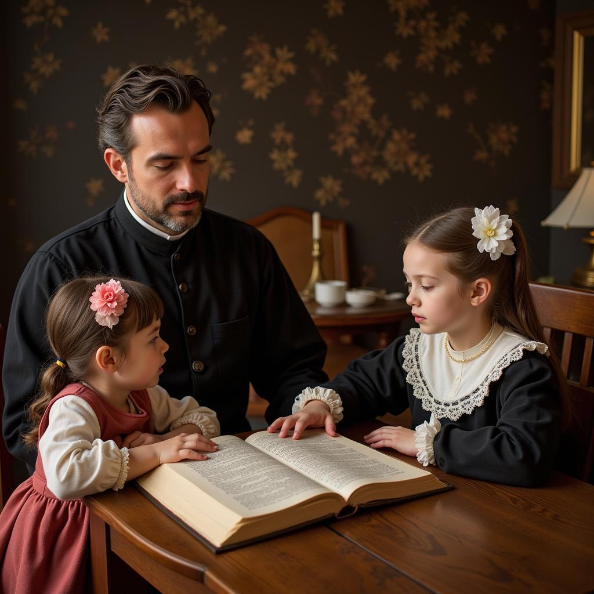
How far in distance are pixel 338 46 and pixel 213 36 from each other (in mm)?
713

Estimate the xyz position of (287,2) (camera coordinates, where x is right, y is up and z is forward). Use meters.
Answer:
(-0.05, 1.56, 3.91)

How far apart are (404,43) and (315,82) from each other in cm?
60

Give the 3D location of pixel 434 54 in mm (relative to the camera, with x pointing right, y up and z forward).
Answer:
(803, 1414, 4293)

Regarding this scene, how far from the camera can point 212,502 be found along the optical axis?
3.67 ft

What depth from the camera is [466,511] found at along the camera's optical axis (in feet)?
3.93

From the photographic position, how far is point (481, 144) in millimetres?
4516

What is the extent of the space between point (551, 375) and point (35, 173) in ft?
9.05

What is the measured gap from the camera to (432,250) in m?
1.57

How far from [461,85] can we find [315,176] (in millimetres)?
1086

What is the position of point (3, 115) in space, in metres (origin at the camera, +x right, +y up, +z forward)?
(-1.34, 0.83, 3.37)

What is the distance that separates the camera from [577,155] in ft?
14.7

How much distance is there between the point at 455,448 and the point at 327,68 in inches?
122

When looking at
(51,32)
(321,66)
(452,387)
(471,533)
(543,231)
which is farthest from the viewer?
(543,231)

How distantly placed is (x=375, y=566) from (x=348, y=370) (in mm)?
818

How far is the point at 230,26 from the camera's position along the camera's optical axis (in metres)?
3.81

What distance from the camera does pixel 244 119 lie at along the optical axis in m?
3.94

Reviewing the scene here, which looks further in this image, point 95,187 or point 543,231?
point 543,231

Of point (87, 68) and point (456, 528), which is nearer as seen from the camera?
point (456, 528)

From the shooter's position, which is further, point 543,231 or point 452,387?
point 543,231

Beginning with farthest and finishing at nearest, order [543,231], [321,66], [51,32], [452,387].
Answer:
1. [543,231]
2. [321,66]
3. [51,32]
4. [452,387]

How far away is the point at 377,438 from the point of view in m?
1.51

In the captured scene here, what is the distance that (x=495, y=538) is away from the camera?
3.62ft
